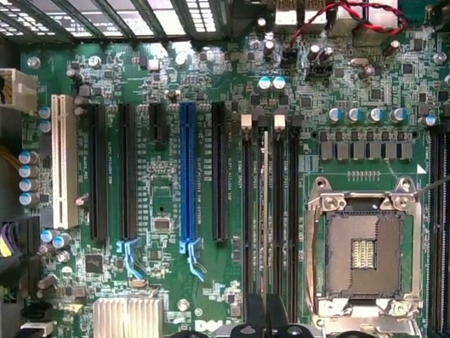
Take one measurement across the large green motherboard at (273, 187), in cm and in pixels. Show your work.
Physical span ≈ 18.0 cm
Opposite edges: (258, 36), (286, 304)
Span in pixels = √((286 - 258)² + (304 - 36)²) = 269 px
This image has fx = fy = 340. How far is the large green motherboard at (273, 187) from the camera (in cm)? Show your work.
Distance = focal length · physical span / span in pixels = 340 · 18.0 / 269 = 22.8 cm
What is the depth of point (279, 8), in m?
0.204
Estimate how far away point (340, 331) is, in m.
0.213
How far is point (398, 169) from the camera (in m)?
0.221
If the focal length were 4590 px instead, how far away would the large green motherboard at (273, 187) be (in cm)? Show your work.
Distance = focal length · physical span / span in pixels = 4590 · 18.0 / 269 = 307.1 cm
